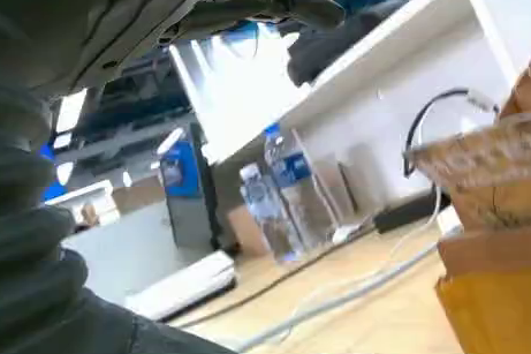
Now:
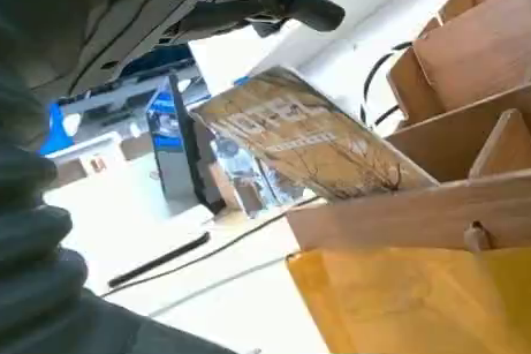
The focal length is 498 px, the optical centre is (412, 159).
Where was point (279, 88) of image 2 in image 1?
[521, 130]
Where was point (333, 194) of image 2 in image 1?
[503, 223]
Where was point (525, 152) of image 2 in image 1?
out of view
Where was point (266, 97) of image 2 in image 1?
[503, 138]
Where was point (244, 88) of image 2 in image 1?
[485, 136]
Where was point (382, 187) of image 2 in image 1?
out of view
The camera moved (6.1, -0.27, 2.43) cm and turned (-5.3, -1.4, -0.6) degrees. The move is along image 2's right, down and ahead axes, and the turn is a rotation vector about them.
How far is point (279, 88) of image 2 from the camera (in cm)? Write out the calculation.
In image 1: (521, 130)
Lens distortion: small
Without the rotation = (521, 130) rotated by (5.3, 1.4, 0.6) degrees = (535, 84)
Shift in x = 535 − 279 = 256 px
Pixels from centre = 535 − 412 = 123 px
Depth = (focal length × move right − pixels from centre × move ahead) / shift = (498 × 6.1 − 123 × 2.43) / 256 = (3037.8 − 298.89) / 256 = 2738.91 / 256 = 10.7 cm
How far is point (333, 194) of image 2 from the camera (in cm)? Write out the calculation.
In image 1: (503, 223)
Lens distortion: small
Without the rotation = (503, 223) rotated by (5.3, 1.4, 0.6) degrees = (514, 178)
Shift in x = 514 − 333 = 181 px
Pixels from centre = 514 − 412 = 102 px
Depth = (focal length × move right − pixels from centre × move ahead) / shift = (498 × 6.1 − 102 × 2.43) / 181 = (3037.8 − 247.86) / 181 = 2789.94 / 181 = 15.4 cm
